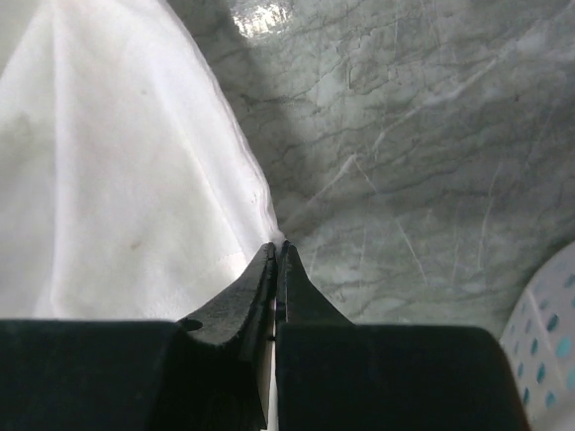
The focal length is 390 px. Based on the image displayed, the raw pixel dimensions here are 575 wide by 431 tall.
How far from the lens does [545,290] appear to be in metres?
0.14

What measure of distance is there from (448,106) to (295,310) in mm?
103

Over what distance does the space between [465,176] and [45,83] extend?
0.18m

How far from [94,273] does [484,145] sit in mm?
183

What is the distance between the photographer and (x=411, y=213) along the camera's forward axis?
0.541ft

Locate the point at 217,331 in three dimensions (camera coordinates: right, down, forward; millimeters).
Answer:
(-13, 21, 72)

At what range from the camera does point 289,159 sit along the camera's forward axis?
0.546 ft

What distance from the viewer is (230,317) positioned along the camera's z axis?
0.265ft

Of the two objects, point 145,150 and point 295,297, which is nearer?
point 295,297

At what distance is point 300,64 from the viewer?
0.15 metres

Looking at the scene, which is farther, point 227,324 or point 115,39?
point 115,39

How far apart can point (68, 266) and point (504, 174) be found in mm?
199

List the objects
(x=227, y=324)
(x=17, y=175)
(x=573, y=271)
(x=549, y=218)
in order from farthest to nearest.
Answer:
1. (x=17, y=175)
2. (x=549, y=218)
3. (x=573, y=271)
4. (x=227, y=324)

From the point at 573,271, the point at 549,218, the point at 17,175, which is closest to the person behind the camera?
the point at 573,271

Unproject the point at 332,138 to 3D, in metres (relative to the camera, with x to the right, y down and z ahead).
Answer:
(0.018, -0.031, 0.159)

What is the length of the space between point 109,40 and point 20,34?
0.04m

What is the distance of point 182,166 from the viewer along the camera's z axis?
0.543ft

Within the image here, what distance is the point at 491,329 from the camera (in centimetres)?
18.1

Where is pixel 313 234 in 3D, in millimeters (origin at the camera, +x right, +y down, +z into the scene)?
(12, 9, 180)

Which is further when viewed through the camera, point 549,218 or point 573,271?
point 549,218

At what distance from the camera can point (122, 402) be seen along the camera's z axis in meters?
0.03

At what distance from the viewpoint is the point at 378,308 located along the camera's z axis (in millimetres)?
190

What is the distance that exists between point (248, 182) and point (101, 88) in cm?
7.1
